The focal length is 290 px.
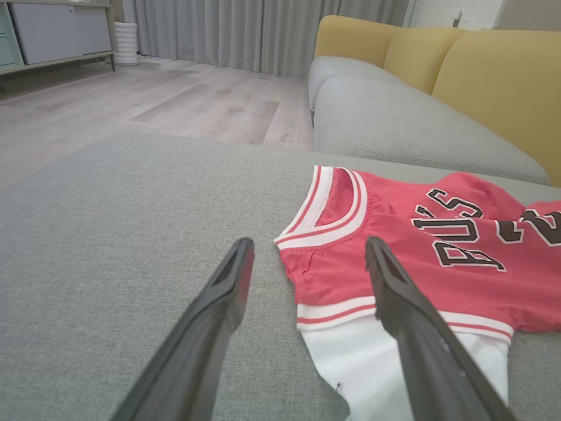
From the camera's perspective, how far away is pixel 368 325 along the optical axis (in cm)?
18.4

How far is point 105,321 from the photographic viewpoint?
0.19 m

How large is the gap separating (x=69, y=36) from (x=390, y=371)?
273.8cm

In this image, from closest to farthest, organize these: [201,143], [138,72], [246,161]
[246,161]
[201,143]
[138,72]

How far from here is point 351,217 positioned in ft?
0.90

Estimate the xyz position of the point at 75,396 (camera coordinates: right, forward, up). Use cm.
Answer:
(-11.3, 15.7, -10.2)

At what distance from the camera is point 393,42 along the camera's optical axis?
2.34 meters

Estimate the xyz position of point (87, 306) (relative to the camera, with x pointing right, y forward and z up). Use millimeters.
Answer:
(-130, 198, -65)

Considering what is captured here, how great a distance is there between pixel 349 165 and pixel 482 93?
1007 mm

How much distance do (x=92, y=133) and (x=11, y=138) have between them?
29.8cm

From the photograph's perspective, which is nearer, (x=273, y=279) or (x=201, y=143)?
(x=273, y=279)

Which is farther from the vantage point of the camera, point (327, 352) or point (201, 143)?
point (201, 143)

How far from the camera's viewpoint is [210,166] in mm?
379

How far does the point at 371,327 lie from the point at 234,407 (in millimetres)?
97

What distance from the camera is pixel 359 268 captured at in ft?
0.74

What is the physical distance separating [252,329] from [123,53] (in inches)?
134.10

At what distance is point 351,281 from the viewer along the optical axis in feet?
0.69

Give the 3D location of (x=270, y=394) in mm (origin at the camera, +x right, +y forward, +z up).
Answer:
(-6, 160, -107)

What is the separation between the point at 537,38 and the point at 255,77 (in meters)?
2.72

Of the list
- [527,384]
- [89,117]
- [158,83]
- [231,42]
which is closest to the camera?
[527,384]

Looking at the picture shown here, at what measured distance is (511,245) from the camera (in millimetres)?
244

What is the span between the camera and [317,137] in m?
1.14

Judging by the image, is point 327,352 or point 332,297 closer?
point 327,352
